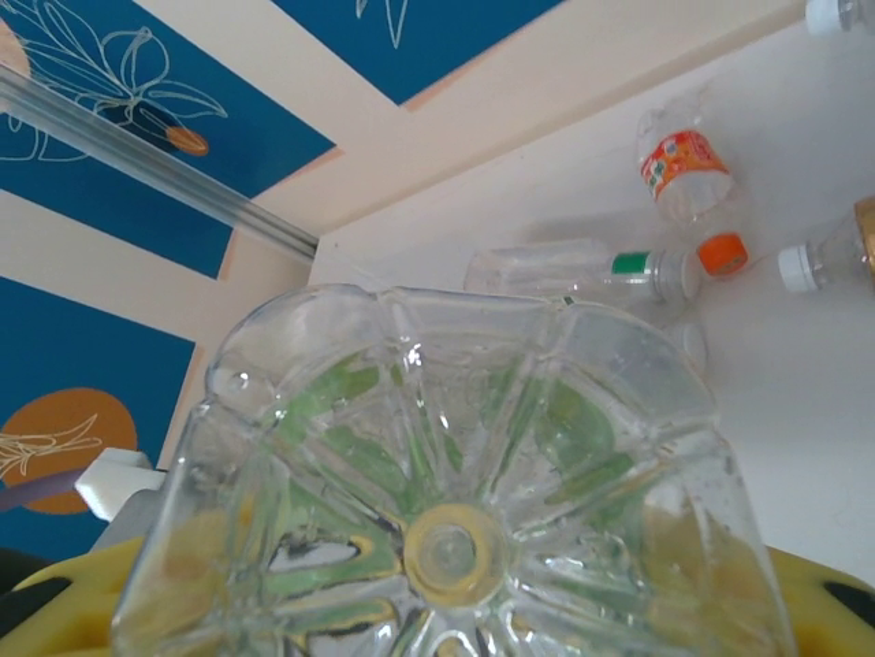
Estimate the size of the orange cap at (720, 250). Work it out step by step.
Real span ≈ 3.1 cm
Opposite edges: (714, 236), (732, 273)
Span in the image = √((732 - 714)² + (273 - 236)²) = 41 px
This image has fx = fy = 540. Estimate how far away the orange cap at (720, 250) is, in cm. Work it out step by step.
Depth = focal length · real span / span in the image = 540 · 3.1 / 41 = 40.8 cm
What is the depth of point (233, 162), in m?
0.79
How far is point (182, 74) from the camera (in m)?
0.64
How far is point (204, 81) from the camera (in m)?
0.65
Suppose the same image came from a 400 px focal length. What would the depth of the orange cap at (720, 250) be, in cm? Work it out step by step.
Depth = focal length · real span / span in the image = 400 · 3.1 / 41 = 30.2 cm
